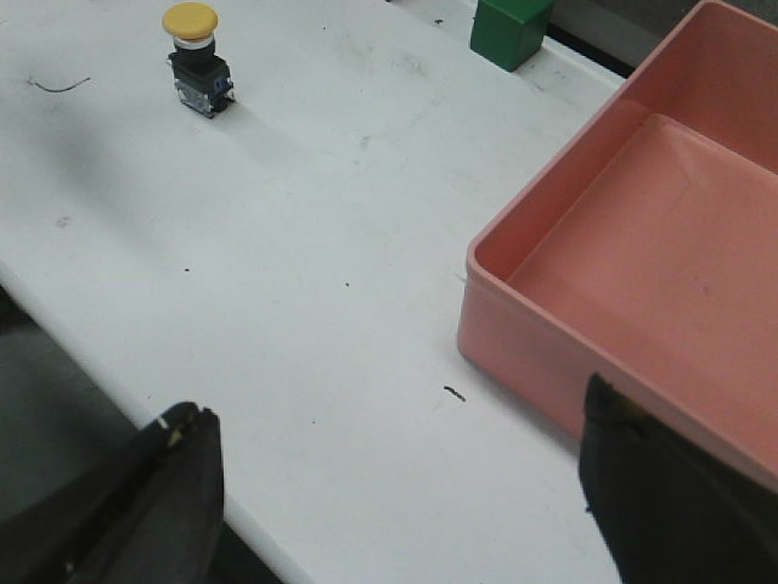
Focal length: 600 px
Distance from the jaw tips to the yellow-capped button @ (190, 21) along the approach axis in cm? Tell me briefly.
The yellow-capped button @ (190, 21): 36.1 cm.
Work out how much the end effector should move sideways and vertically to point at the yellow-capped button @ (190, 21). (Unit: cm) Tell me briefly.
Just 14.3 cm left and 9.1 cm up.
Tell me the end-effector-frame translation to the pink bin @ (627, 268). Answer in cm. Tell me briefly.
Move 16.5 cm right, 7.1 cm down and 30.1 cm forward.
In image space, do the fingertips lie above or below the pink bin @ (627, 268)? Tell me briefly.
In the image, the fingertips are below the pink bin @ (627, 268).
